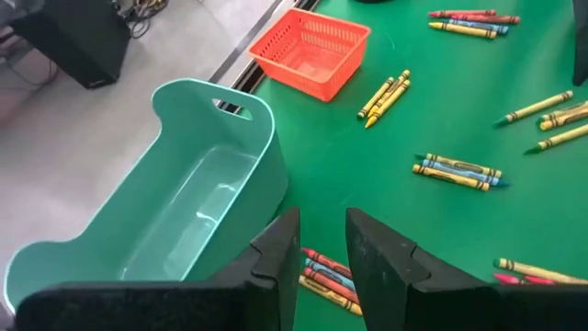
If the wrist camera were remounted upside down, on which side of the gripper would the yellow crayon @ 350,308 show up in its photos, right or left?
left
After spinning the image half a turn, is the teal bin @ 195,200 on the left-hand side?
no
